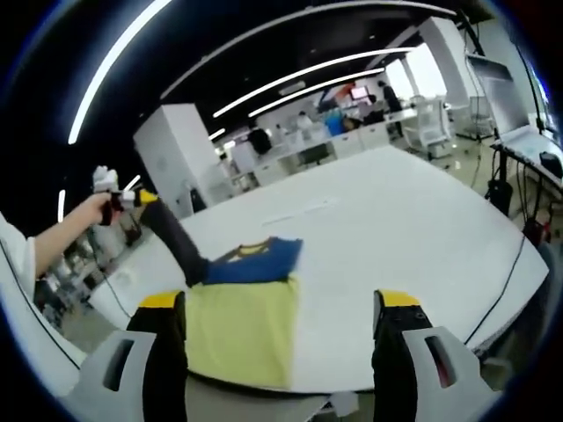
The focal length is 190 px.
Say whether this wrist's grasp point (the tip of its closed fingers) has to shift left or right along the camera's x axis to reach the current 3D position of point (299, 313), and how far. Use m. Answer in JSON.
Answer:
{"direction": "right", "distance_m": 0.028}

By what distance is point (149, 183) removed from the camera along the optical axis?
3107 millimetres

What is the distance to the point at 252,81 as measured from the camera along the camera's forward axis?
3.881 meters

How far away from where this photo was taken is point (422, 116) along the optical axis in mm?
1434

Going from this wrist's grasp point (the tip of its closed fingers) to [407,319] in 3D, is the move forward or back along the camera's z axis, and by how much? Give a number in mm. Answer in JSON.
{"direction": "back", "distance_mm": 60}

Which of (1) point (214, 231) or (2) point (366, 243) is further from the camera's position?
(1) point (214, 231)

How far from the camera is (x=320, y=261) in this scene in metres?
0.413

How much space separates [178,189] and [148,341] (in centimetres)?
348.3

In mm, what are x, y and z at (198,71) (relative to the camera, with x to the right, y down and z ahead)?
(-1362, -2390, 2307)

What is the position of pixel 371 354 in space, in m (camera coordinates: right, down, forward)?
(0.130, 0.199, 0.178)

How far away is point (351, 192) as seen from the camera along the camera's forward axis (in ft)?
2.164

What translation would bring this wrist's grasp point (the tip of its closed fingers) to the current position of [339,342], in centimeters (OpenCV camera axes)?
(8.2, 14.3, 9.4)

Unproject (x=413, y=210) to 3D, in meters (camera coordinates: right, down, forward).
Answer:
(0.354, -0.003, 0.396)

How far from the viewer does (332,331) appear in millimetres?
246

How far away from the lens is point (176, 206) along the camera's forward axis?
320.8 centimetres

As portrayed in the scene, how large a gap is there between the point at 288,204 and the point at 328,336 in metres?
0.623

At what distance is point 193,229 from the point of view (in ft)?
3.820

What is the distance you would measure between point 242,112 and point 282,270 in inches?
313.03

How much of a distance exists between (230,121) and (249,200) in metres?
7.306

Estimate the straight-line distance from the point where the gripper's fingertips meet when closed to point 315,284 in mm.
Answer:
258

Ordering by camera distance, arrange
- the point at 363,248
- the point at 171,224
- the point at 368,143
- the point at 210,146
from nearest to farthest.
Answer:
the point at 363,248 < the point at 171,224 < the point at 368,143 < the point at 210,146

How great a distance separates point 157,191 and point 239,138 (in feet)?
10.187

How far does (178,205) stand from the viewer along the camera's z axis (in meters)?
3.189

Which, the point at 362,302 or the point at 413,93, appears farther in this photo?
the point at 413,93

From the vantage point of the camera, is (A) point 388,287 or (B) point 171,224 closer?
(A) point 388,287

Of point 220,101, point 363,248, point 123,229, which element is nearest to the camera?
point 363,248

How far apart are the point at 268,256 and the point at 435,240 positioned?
42.6cm
